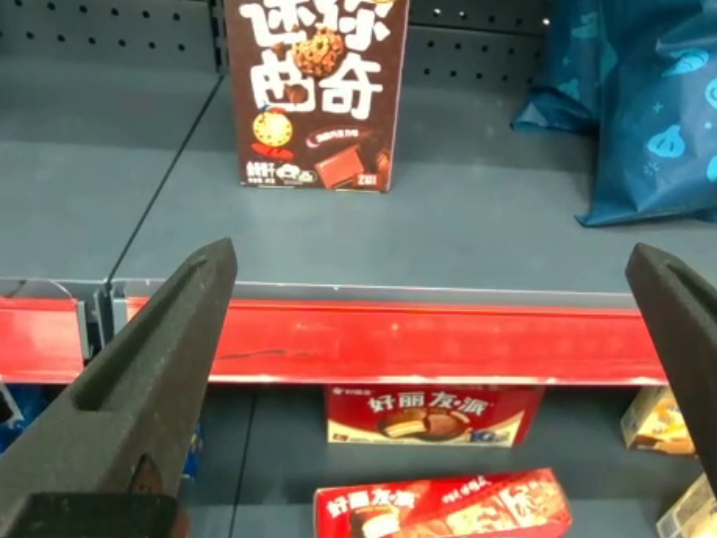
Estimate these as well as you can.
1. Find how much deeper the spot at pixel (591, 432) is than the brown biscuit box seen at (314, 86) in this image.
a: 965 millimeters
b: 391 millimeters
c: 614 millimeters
b
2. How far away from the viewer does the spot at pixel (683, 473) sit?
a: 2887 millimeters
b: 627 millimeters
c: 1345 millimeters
b
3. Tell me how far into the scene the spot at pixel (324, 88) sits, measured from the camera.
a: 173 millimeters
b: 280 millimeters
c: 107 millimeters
b
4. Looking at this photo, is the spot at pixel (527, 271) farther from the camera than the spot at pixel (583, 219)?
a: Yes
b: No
b
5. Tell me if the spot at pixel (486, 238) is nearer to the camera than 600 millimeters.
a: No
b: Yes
b
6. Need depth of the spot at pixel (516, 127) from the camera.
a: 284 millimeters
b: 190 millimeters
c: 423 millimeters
c
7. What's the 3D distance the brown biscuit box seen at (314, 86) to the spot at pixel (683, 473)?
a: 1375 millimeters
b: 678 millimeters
b
